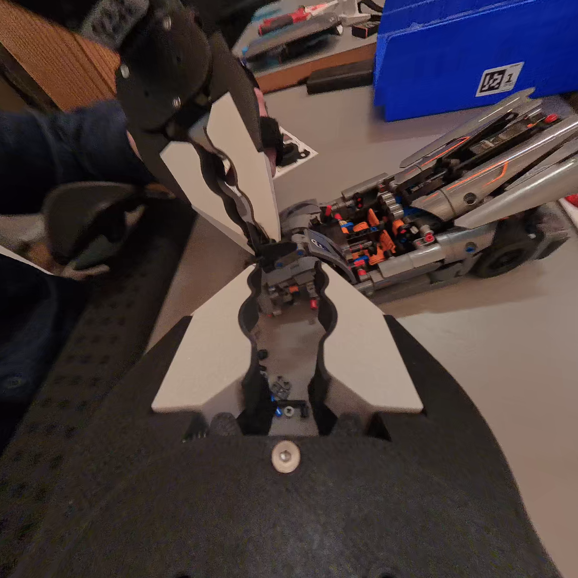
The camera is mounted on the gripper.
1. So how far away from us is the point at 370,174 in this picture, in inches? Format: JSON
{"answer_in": 13.0}
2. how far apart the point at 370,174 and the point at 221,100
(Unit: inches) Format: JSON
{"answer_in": 9.3}
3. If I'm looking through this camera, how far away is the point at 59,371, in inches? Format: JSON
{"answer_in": 10.0}
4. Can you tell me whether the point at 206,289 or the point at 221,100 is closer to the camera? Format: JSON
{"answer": "point at 221,100"}
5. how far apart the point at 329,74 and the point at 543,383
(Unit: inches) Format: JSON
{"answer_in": 22.8}
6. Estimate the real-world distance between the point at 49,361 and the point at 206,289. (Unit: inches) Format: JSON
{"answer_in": 7.5}
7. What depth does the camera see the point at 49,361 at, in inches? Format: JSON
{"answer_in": 10.7}
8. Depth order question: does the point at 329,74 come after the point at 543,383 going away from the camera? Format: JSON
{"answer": true}
